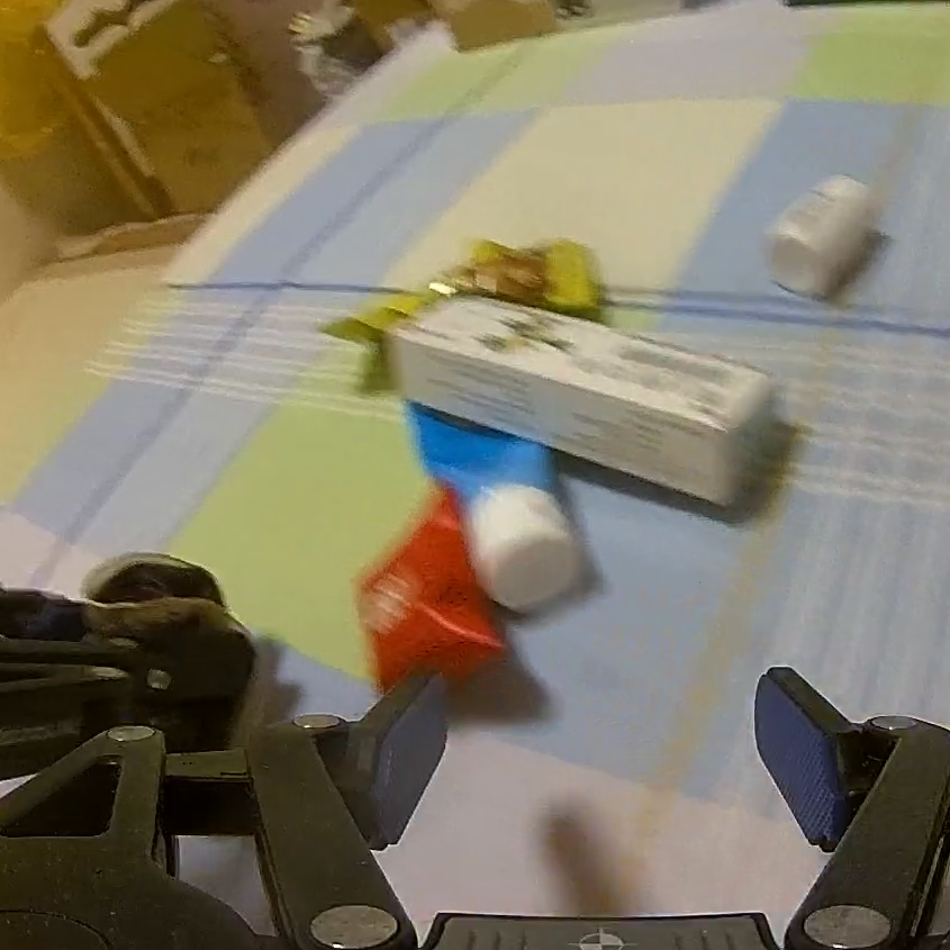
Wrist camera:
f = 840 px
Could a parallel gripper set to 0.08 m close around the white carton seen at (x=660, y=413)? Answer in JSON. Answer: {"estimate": true}
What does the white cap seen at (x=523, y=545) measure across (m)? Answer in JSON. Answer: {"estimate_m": 0.028}
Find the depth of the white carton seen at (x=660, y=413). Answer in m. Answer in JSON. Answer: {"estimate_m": 0.232}
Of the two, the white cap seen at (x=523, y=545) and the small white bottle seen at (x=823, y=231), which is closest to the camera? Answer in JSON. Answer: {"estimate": "white cap"}
